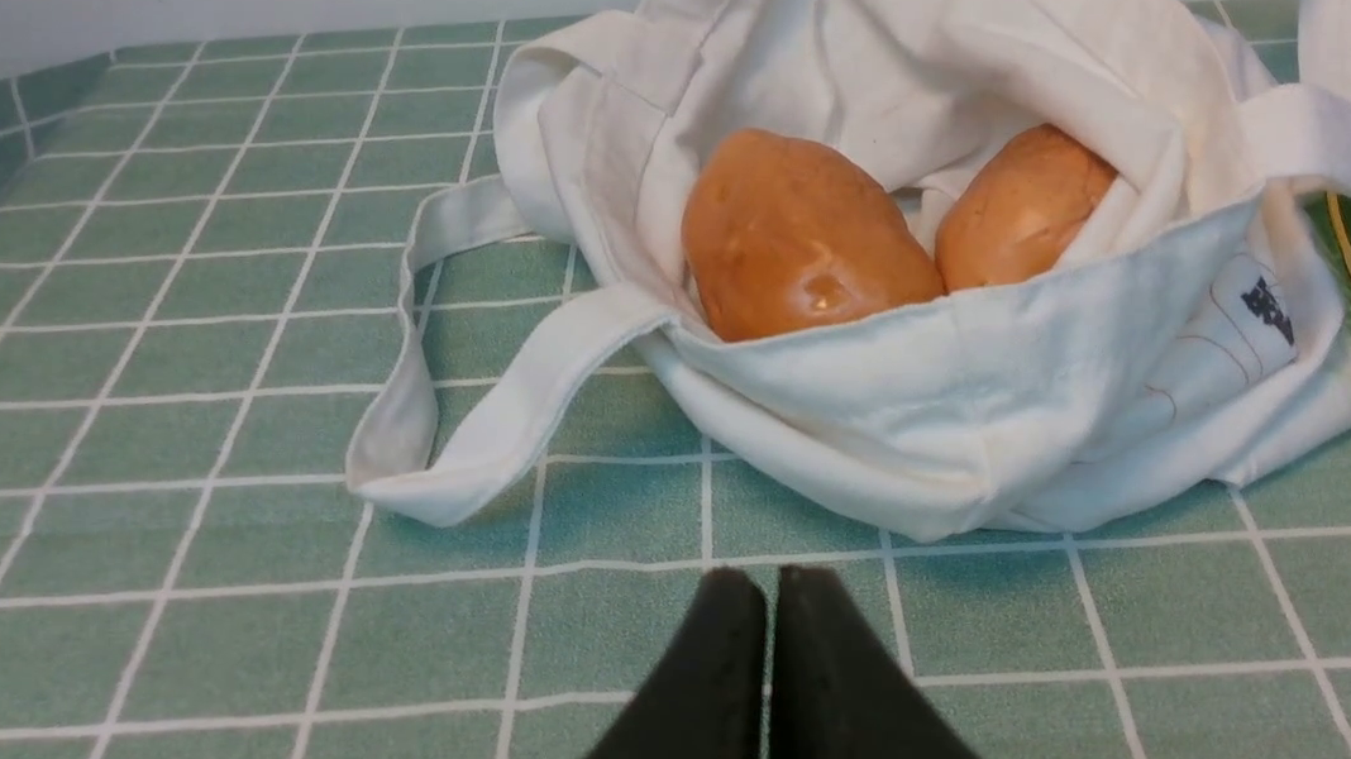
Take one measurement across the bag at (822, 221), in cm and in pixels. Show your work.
True size ≈ 28.3 cm
Opposite edges: (420, 221), (1307, 221)
Size in the image = 1307 - 420 = 887 px
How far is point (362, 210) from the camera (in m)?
0.430
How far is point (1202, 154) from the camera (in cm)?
27.9
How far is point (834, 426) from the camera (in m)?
0.263
